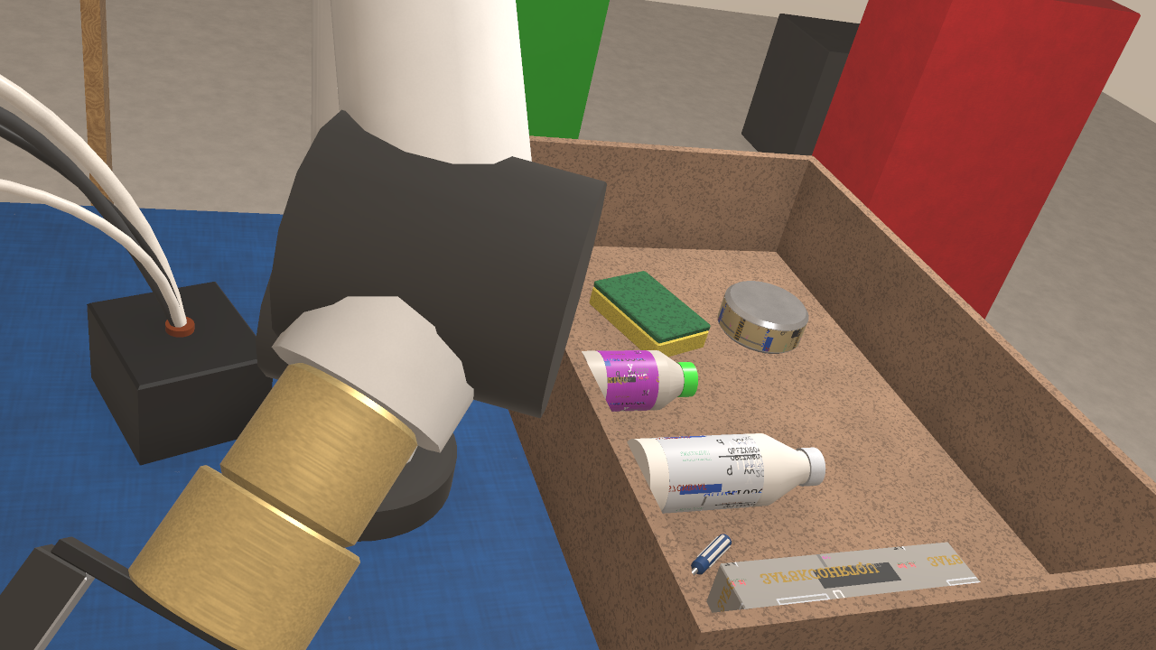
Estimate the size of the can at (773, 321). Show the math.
Actual size ~ 8.1 cm
Edges: (722, 304), (803, 331)
Size in pixels = sqrt((803 - 722)**2 + (331 - 304)**2) = 85 px
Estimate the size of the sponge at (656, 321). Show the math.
Actual size ~ 10.9 cm
Edges: (605, 279), (690, 349)
Size in pixels = sqrt((690 - 605)**2 + (349 - 279)**2) = 110 px
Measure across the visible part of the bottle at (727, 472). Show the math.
Actual size ~ 5.4 cm
Edges: (725, 435), (729, 508)
Size in pixels = sqrt((729 - 725)**2 + (508 - 435)**2) = 73 px
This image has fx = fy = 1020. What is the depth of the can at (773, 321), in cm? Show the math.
Depth = focal length * actual size / size in pixels = 1020 * 8.1 / 85 = 97.2 cm
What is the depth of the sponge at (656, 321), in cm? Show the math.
Depth = focal length * actual size / size in pixels = 1020 * 10.9 / 110 = 101.1 cm
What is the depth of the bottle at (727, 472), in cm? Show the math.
Depth = focal length * actual size / size in pixels = 1020 * 5.4 / 73 = 75.5 cm
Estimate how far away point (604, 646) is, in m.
0.646
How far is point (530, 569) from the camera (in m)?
0.699
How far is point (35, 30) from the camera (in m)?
3.570
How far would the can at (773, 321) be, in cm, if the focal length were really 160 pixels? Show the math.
Depth = focal length * actual size / size in pixels = 160 * 8.1 / 85 = 15.2 cm
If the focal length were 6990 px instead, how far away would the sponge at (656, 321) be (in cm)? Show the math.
Depth = focal length * actual size / size in pixels = 6990 * 10.9 / 110 = 692.6 cm
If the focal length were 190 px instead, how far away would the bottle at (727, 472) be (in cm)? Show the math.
Depth = focal length * actual size / size in pixels = 190 * 5.4 / 73 = 14.1 cm
